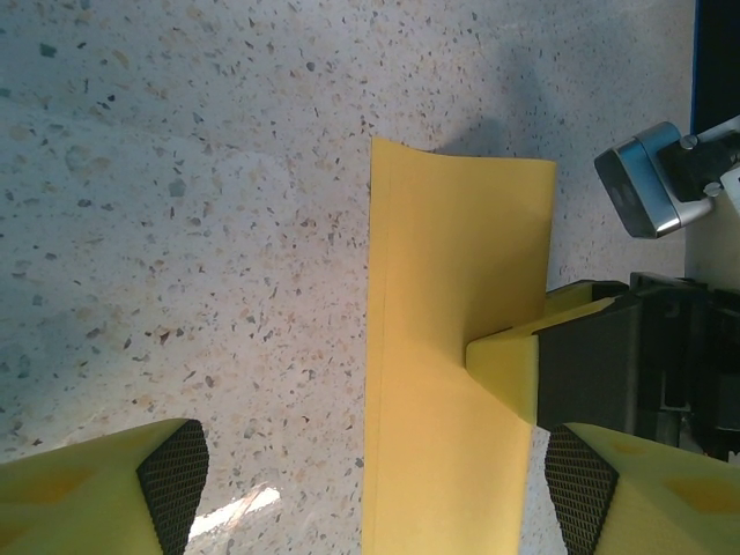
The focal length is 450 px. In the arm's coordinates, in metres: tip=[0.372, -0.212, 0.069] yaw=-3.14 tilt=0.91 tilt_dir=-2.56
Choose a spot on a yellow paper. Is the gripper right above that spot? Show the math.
Yellow paper: pixel (460, 224)
Spot straight below the gripper: (233, 388)
Error right in the picture ≈ 0.106 m
Error up in the picture ≈ 0.055 m
Picture right, in the arm's axes = (cos(yaw), sin(yaw)) = (cos(-3.14), sin(-3.14)) = (-1.000, -0.002)
Picture up, in the arm's axes = (-sin(yaw), cos(yaw)) = (0.002, -1.000)
Move = error right × picture right + error up × picture up = 0.106 × (-1.000, -0.002) + 0.055 × (0.002, -1.000) = (-0.106, -0.055) m
Target = tip + move = (0.372, -0.212) + (-0.106, -0.055) = (0.266, -0.267) m
Distance to move = √((-0.106)² + (-0.055)²) = 0.119 m
Lined up (within 0.02 m)? 0.119 ≥ 0.02, so no
